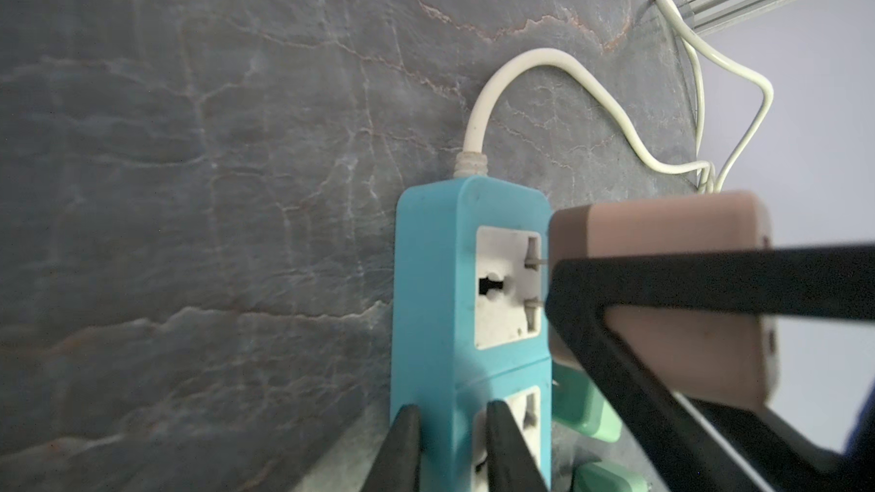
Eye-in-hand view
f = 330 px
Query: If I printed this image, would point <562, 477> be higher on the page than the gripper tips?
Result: No.
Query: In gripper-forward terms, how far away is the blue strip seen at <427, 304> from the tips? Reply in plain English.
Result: 1.7 cm more.
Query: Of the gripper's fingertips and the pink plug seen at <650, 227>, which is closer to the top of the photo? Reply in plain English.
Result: The pink plug seen at <650, 227> is closer to the top edge than the gripper's fingertips.
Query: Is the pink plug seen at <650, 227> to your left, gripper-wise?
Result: No.
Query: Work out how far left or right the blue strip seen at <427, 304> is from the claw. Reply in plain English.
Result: Best guess: 0.4 cm left.
